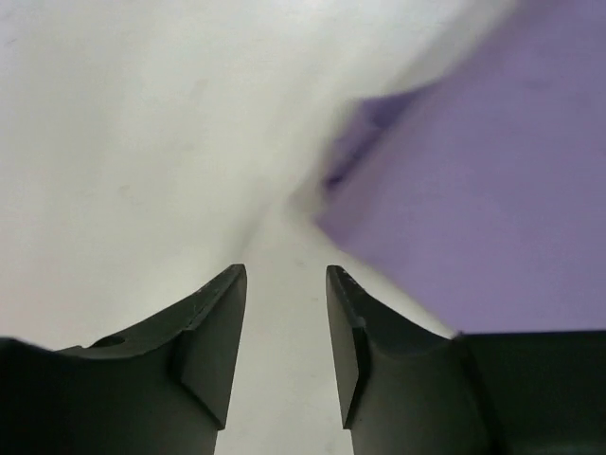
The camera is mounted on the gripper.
### the lavender t-shirt located at column 473, row 190 less than 6.4 cm from the end effector fingertips
Reply YES or NO.
NO

